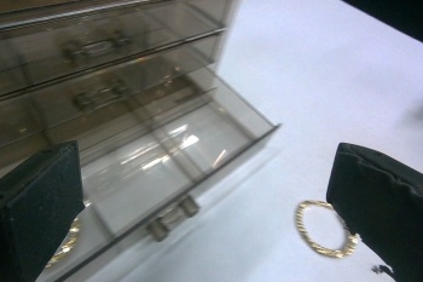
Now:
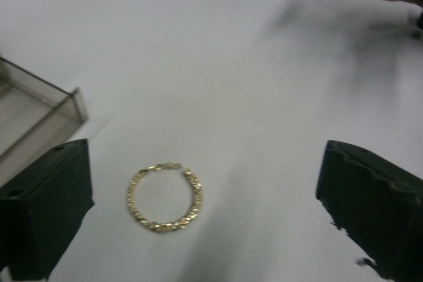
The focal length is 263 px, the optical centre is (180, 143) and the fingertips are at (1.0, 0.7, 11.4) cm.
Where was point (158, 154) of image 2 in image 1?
[319, 193]
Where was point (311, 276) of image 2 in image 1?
out of view
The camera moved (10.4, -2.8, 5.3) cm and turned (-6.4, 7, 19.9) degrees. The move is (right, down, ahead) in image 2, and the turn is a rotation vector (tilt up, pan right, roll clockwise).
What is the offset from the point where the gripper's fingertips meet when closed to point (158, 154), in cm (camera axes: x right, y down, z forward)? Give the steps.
Match in image 1: (319, 193)
Lens distortion: small
With the camera's turn undone = (319, 193) rotated by (6.4, -7, -19.9) degrees = (283, 120)
Shift in x = 283 - 158 = 125 px
Pixels from centre = 283 - 180 = 103 px
Depth = (focal length * move right - pixels from centre * move ahead) / shift = (263 * 10.4 - 103 * 5.3) / 125 = (2735.2 - 545.9) / 125 = 2189.3 / 125 = 17.5 cm
Right of the camera = (x - centre x) * depth / focal length = (158 - 180) * 17.5 / 263 = -1.5 cm
Down from the camera = (y - centre y) * depth / focal length = (154 - 143) * 17.5 / 263 = 0.7 cm
From the fingertips = (right, down, depth) - fingertips = (-1.5, 0.7, 17.5) - (1.0, 0.7, 11.4) = (-2.5, 0.0, 6.1) cm
Would closing now pinch that exact spot? no
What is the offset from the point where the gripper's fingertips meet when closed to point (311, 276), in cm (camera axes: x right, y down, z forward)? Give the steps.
Match in image 1: out of view, so can't triangulate
Depth by eye: about 13.8 cm
Right of the camera = (x - centre x) * depth / focal length = (311 - 180) * 13.8 / 263 = 6.9 cm
Down from the camera = (y - centre y) * depth / focal length = (276 - 143) * 13.8 / 263 = 7.0 cm
From the fingertips = (right, down, depth) - fingertips = (6.9, 7.0, 13.8) - (1.0, 0.7, 11.4) = (5.9, 6.3, 2.4) cm
Would closing now pinch that exact spot? no
